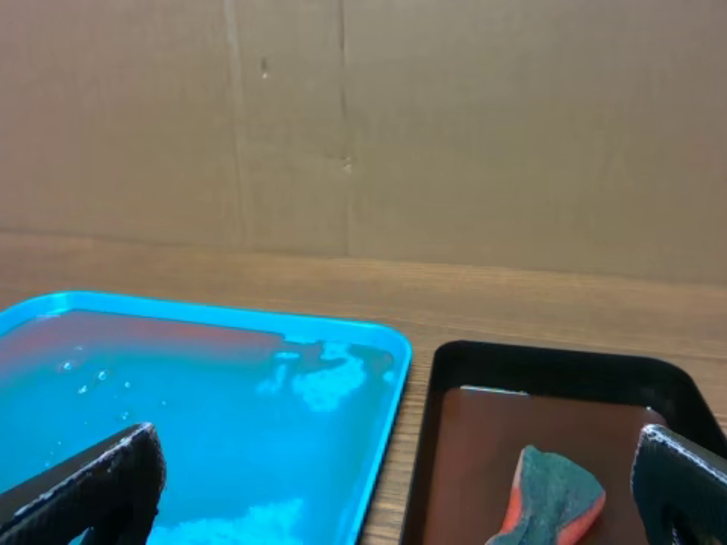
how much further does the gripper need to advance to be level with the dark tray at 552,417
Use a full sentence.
Projected onto the approach axis, the distance from the fingertips to the dark tray at 552,417 comes to 222mm.

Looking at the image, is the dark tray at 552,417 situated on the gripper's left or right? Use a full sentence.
Compared with the jaws, the dark tray at 552,417 is off to the right.

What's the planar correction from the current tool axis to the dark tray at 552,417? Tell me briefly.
The gripper should go 117mm to the right and 185mm down.

